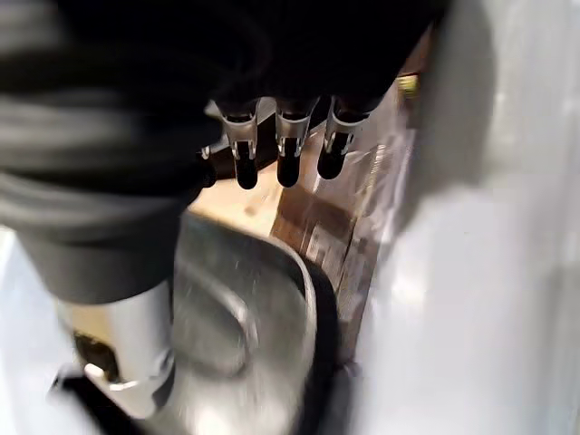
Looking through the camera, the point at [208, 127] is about 2.5 inches away.
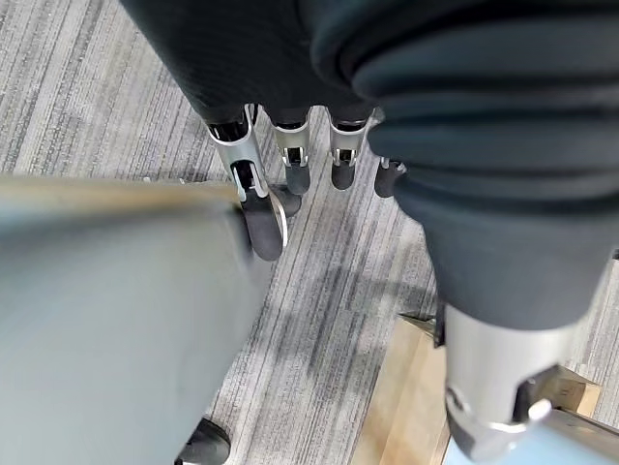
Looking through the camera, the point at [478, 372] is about 2.6 inches away.
